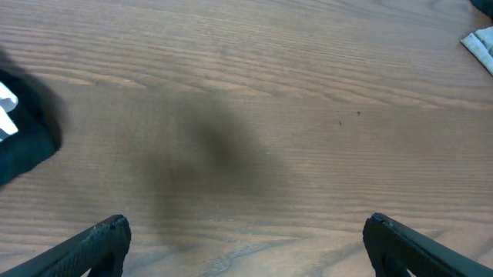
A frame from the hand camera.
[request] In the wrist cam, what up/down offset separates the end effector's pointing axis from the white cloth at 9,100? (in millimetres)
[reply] 13 millimeters up
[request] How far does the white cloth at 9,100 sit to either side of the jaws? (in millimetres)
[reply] 189 millimeters left
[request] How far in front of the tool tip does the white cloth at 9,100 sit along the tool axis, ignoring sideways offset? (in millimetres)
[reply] 118 millimeters
